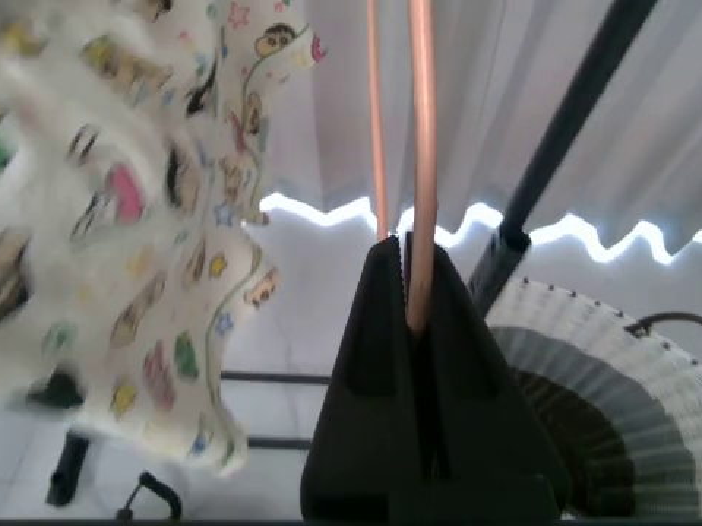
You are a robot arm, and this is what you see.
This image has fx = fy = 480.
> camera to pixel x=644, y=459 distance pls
83.8 centimetres
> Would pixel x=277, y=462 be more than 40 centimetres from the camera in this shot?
yes
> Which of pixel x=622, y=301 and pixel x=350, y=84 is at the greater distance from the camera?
pixel x=622, y=301
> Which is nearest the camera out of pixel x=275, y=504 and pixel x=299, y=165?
pixel x=275, y=504
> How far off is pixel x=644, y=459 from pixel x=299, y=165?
95.5 centimetres
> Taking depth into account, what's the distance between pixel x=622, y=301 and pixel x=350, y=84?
89.8 centimetres
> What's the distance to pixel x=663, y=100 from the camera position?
95.3 centimetres
